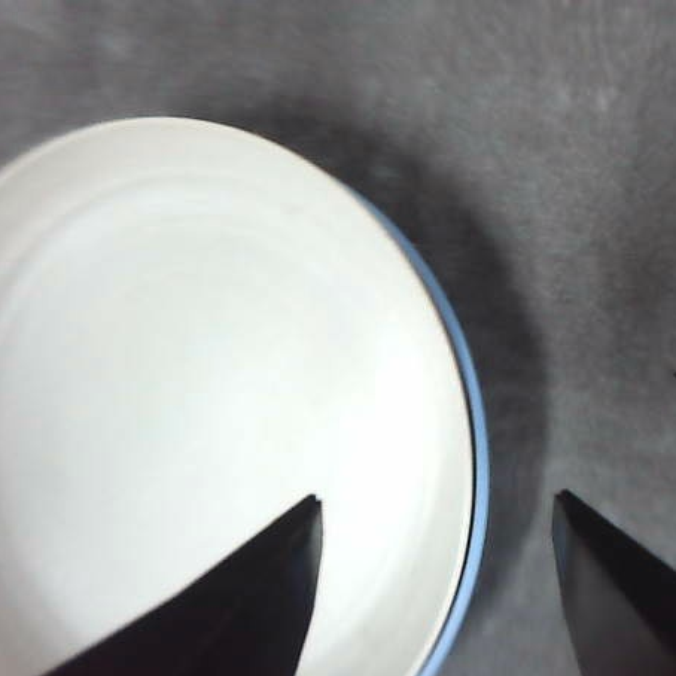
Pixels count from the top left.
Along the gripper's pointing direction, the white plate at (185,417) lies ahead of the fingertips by 106 mm.
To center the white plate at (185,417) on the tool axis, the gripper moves 87 mm to the left and 33 mm down.
